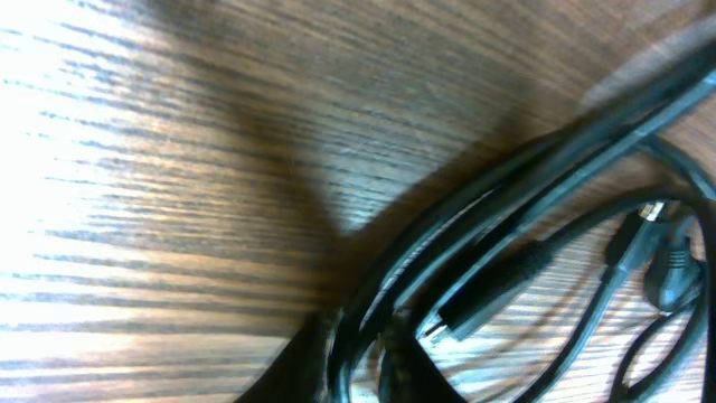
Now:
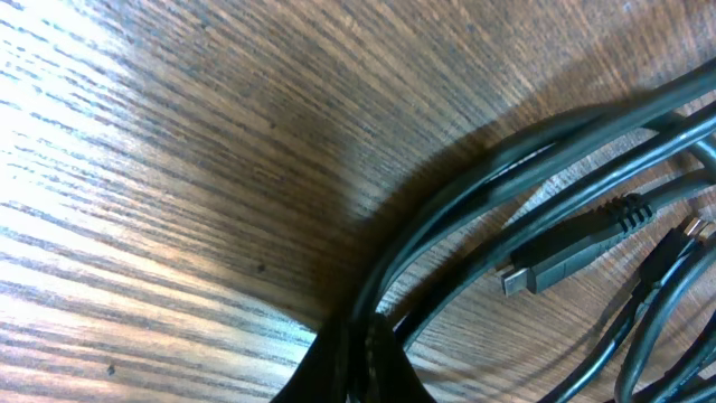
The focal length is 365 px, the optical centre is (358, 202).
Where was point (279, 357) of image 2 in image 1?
out of view
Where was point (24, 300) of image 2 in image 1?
out of view
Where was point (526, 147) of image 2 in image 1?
moved
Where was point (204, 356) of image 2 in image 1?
out of view
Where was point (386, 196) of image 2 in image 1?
moved
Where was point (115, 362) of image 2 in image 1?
out of view
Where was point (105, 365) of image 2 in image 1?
out of view
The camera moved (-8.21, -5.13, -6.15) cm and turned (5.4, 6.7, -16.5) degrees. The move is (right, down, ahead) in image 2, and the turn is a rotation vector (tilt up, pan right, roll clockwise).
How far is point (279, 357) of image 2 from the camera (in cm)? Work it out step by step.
Same point in image 1: out of view, so can't triangulate
Estimated depth ≈ 9.7 cm
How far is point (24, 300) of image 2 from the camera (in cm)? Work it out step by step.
Same point in image 1: out of view, so can't triangulate
Estimated depth ≈ 6.7 cm
